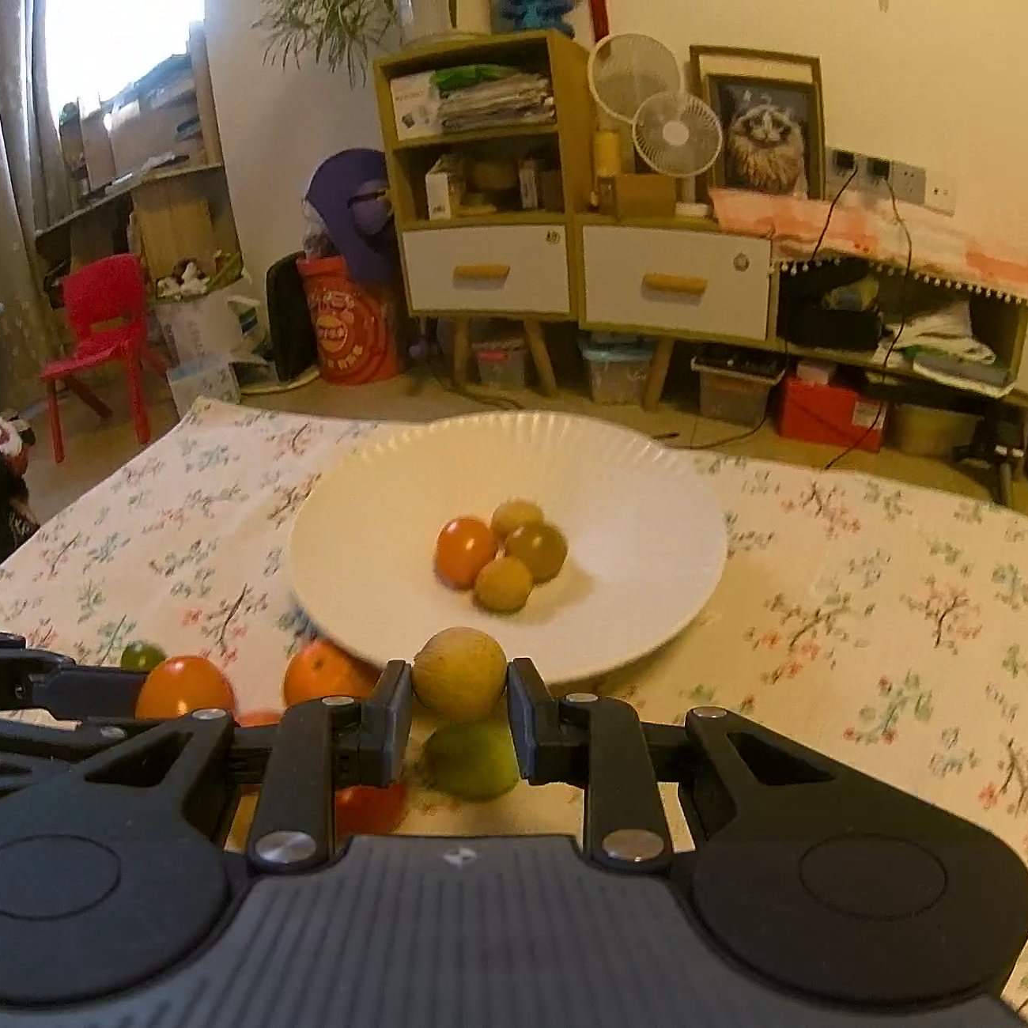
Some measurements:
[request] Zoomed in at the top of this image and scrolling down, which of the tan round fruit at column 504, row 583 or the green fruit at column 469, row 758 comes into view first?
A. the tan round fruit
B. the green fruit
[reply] A. the tan round fruit
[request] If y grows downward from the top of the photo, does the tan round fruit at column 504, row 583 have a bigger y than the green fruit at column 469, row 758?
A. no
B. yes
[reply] A. no
